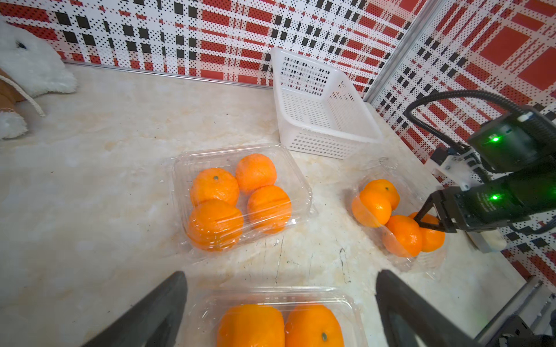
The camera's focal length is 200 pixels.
<question>Is the small round bright-orange fruit at x=255, y=170 to the left of the tool center point of the end effector?</question>
<answer>Yes</answer>
<question>From the camera's perspective, does the orange at x=252, y=324 sit right or left of the hand?</question>
<answer>Left</answer>
<question>Relative to the photo, should the small round bright-orange fruit at x=255, y=170 be pushed down or up so it arrives at the orange at x=252, y=324?</question>
<answer>Down</answer>
<question>If the container at x=284, y=298 is your reference, is the small round bright-orange fruit at x=255, y=170 up or down in this image?</question>
<answer>Up</answer>
<question>i need to know: does the small round bright-orange fruit at x=255, y=170 go farther from the camera or closer to the camera when it's moved to the orange at x=252, y=324?</question>
<answer>Closer</answer>
